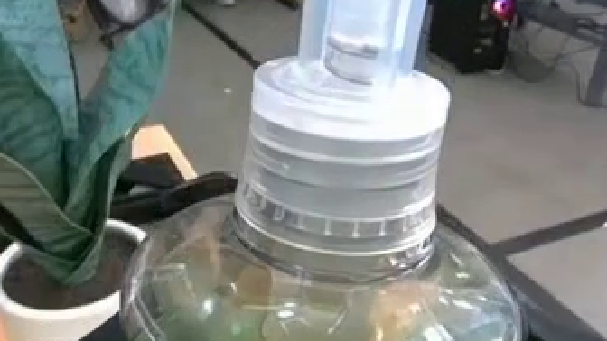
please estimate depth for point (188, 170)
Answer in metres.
0.580 m.

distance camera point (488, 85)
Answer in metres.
Point (488, 85) sits about 3.152 m away.

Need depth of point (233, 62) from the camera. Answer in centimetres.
342.2 cm from the camera.

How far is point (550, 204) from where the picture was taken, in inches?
Roughly 84.1 in from the viewpoint.

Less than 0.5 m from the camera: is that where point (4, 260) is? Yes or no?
Yes

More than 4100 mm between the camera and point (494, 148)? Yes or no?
No

